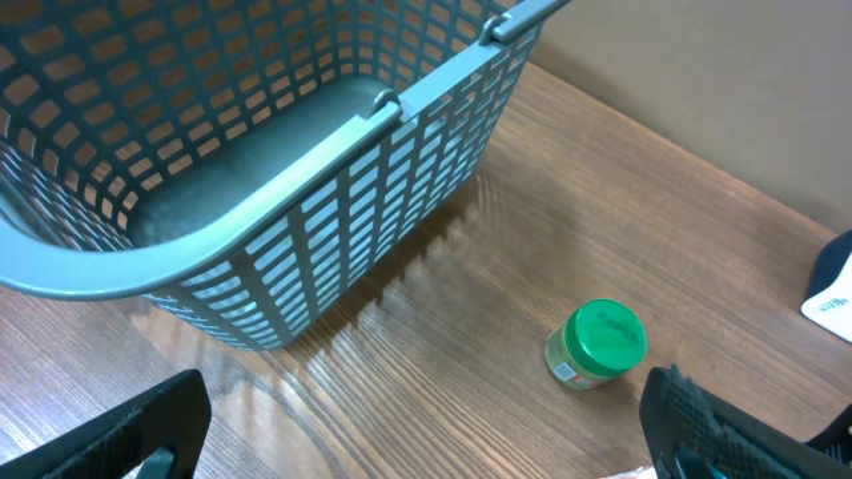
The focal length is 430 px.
How much more forward travel do the fingers need to be level with the jar? Use a full sentence.
Along the tool axis, the jar sits beyond the tool tip by 223 mm.
Which side of the fingers is the jar on, and how far over? Use a full sentence.
For the fingers to line up with the jar, the hand should shift 145 mm right.
